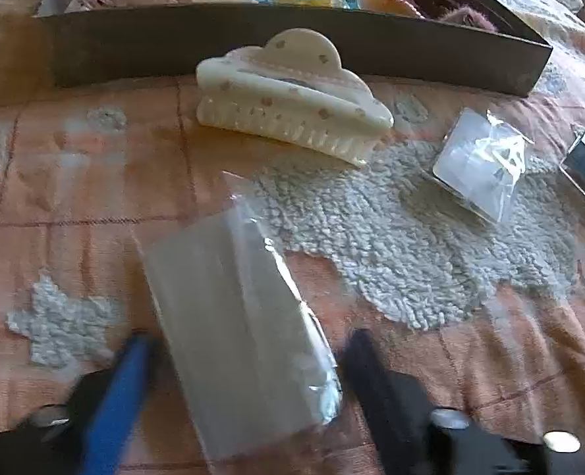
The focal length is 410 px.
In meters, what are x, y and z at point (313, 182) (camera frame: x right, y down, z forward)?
(0.008, -0.021, 0.154)

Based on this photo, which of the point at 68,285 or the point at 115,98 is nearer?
the point at 68,285

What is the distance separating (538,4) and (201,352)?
606 millimetres

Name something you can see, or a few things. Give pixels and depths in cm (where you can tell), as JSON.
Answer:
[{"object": "clear plastic packet", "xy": [242, 329]}, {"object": "dark open box", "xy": [300, 65], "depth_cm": 15.1}, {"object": "clear bag", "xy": [482, 161]}]

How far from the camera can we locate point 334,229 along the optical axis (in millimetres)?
143

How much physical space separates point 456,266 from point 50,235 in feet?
0.484

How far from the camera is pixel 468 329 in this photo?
13.2cm

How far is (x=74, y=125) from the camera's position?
15.0cm

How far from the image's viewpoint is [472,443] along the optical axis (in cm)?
6.9

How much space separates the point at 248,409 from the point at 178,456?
0.95 inches

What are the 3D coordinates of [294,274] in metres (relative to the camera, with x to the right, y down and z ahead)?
(0.001, 0.012, 0.132)

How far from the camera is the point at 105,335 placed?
0.355 ft

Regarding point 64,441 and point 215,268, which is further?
point 215,268

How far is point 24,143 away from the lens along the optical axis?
140mm

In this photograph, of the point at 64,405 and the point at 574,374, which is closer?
the point at 64,405

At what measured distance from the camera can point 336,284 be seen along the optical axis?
0.434ft

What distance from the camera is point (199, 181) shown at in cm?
14.4

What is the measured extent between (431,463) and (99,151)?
0.151 m
